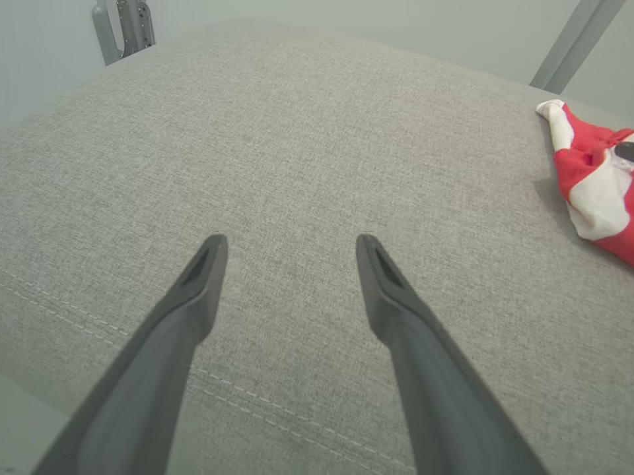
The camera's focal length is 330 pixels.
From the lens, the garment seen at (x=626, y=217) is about 20.1 centimeters away.
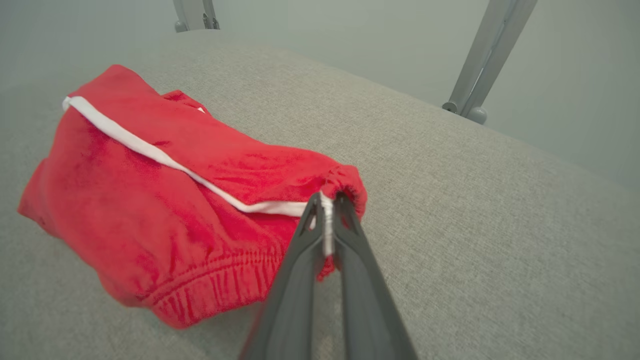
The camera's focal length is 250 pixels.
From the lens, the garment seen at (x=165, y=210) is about 13.2 centimeters away.
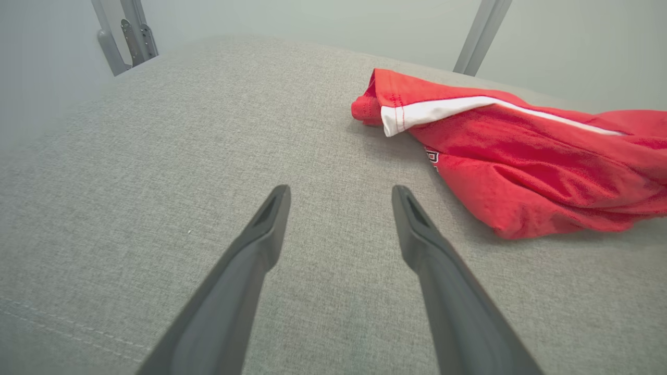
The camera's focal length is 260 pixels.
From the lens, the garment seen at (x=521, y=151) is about 17.9 centimeters away.
